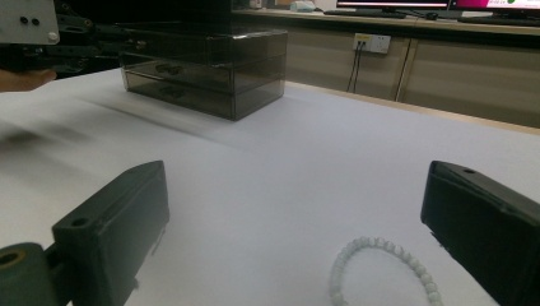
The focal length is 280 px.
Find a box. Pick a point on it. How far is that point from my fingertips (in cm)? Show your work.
Where the fingertips would meet: pixel (291, 168), depth ≈ 11.2 cm
Box: pixel (205, 66), depth ≈ 35.0 cm
Forward = object depth − fingertip depth = 35.0 − 11.2 = 23.8 cm
Right of the fingertips ≈ -9.0 cm
Down from the fingertips ≈ -11.5 cm
Distance = √(forward² + right² + down²) = √(23.8² + (-9.0)² + (-11.5)²) = 27.9 cm
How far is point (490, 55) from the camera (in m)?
1.170
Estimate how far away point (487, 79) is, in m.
1.208
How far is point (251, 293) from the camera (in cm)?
15.4
